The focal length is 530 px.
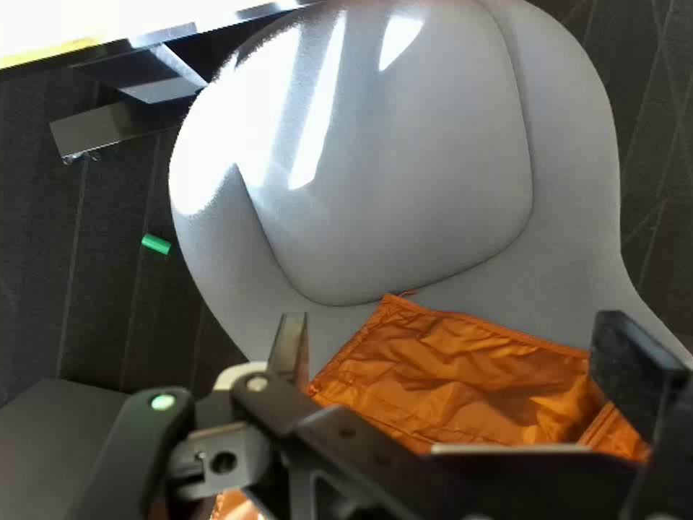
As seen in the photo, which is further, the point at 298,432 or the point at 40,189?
the point at 40,189

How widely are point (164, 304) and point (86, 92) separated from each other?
487mm

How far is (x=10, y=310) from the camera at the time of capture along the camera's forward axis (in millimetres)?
1207

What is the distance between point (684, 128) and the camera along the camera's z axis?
113.5cm

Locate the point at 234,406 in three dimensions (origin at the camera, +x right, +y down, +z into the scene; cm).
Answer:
(-2.3, 3.1, 11.1)

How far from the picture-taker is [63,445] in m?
0.938

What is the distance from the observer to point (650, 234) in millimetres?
1168

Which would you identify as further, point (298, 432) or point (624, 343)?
point (624, 343)

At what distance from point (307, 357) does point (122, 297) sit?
3.854 ft

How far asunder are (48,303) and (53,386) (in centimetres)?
19.8

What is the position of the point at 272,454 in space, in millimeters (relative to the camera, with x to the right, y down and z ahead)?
(-15, 40, 108)

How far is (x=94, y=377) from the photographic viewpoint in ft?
4.041

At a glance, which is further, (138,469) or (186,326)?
(186,326)

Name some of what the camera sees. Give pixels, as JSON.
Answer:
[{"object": "orange cloth", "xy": [465, 375]}, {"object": "grey chair", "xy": [414, 159]}]

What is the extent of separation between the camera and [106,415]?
1.056m

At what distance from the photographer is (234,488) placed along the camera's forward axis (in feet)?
0.381

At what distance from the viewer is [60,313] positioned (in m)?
1.210

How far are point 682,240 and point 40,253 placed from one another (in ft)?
4.696
